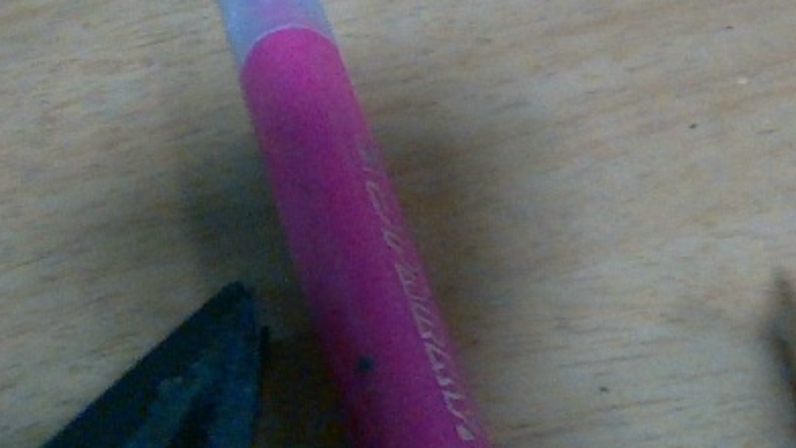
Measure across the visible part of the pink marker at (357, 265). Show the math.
True size ≈ 1.5 cm
Edge pixels: (301, 287), (413, 244)
Size in pixels = √((413 - 301)² + (287 - 244)²) = 120 px
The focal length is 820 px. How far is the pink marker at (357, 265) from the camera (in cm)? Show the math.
Depth = focal length · true size / size in pixels = 820 · 1.5 / 120 = 10.2 cm
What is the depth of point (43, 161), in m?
0.124
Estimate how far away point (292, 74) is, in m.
0.114
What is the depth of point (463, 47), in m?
0.135
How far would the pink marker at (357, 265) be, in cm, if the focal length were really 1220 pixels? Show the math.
Depth = focal length · true size / size in pixels = 1220 · 1.5 / 120 = 15.2 cm
